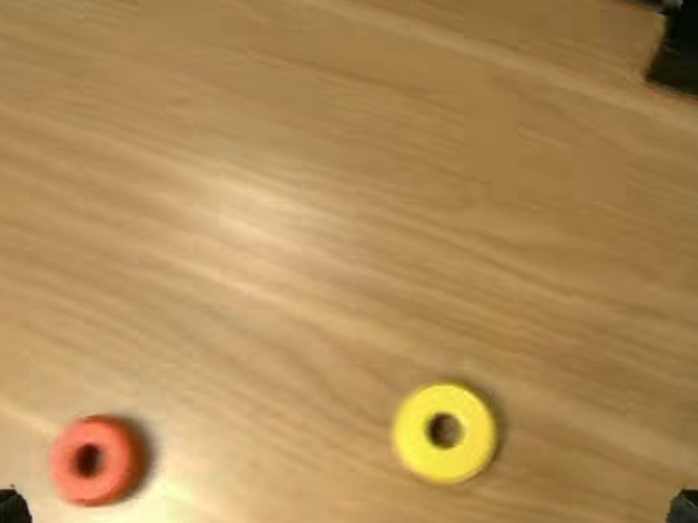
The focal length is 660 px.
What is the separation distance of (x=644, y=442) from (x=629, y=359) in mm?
40

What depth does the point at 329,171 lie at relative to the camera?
0.36 metres

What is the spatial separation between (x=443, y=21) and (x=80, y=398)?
0.951 ft

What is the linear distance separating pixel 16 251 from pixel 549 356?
0.956 feet

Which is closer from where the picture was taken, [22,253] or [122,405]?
[122,405]

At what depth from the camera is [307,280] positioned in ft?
1.14

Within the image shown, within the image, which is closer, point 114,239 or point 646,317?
point 646,317

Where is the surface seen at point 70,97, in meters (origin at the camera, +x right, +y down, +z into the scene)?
(-0.164, -0.097, 0.388)

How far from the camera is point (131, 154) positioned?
0.37 m

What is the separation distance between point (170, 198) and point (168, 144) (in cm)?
3.3

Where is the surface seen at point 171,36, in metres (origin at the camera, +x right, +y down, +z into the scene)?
(-0.105, -0.134, 0.395)

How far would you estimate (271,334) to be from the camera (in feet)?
1.11

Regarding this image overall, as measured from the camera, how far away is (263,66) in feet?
1.26

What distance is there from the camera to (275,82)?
381 mm

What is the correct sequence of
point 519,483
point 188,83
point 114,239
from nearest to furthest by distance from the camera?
point 519,483 < point 114,239 < point 188,83

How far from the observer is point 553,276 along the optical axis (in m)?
0.34

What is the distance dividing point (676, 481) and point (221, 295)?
0.24 metres

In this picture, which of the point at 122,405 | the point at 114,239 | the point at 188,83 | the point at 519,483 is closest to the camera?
the point at 519,483

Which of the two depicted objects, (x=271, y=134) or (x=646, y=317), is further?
(x=271, y=134)

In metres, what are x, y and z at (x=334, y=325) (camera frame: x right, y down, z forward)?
(-0.007, 0.033, 0.338)

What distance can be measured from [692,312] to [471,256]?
11.3 centimetres

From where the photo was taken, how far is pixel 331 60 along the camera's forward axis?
1.255 feet

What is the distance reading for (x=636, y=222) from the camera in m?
0.34
